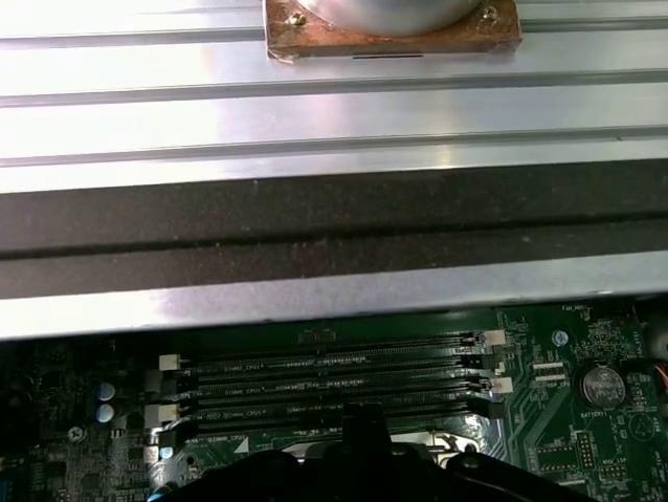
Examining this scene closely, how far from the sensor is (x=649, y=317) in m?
0.204

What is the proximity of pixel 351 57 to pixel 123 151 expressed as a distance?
0.148 metres

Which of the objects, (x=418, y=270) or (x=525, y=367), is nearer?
(x=418, y=270)

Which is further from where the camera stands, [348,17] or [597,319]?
[348,17]

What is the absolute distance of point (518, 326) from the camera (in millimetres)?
203

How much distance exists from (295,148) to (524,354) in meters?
0.166

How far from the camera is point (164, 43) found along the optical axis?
0.836 feet

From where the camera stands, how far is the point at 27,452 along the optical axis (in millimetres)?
179

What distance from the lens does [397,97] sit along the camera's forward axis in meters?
0.254

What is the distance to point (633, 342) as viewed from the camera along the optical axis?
204mm

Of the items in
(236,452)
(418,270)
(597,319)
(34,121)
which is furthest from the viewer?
(34,121)

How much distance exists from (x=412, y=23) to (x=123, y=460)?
0.899ft

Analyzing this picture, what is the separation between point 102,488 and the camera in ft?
0.581

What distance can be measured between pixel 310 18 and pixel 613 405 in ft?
0.865

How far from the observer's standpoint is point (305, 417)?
0.187 meters

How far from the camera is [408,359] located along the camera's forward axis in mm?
194

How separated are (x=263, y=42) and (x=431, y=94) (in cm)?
10.9

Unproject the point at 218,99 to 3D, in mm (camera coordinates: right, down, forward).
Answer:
(-69, -91, 249)

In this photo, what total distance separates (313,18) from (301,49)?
2.1cm

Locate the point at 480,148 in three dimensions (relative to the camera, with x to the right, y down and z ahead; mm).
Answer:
(88, -62, 249)

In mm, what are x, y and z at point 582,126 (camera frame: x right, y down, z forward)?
(153, -77, 255)

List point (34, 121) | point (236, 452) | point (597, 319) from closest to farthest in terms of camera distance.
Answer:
point (236, 452) → point (597, 319) → point (34, 121)
